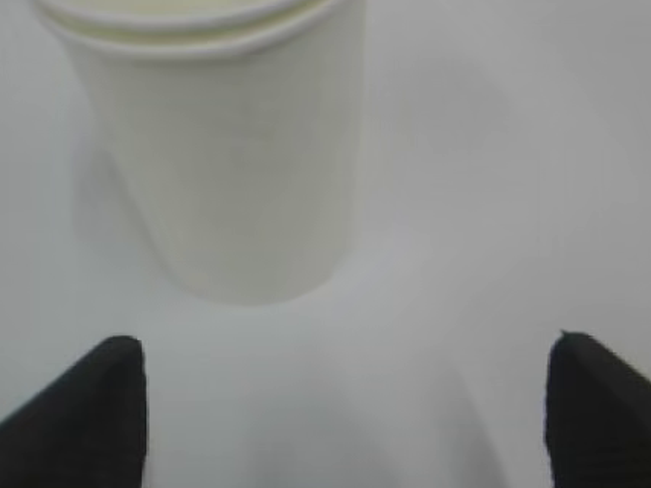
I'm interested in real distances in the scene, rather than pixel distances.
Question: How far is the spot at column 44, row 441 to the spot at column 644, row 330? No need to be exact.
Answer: Measured point to point, the spot at column 44, row 441 and the spot at column 644, row 330 are 0.13 m apart.

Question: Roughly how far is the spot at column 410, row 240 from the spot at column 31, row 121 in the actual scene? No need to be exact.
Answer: Measured point to point, the spot at column 410, row 240 and the spot at column 31, row 121 are 0.13 m apart.

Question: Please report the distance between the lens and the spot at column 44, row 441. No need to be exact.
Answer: The distance from the camera to the spot at column 44, row 441 is 0.09 m.

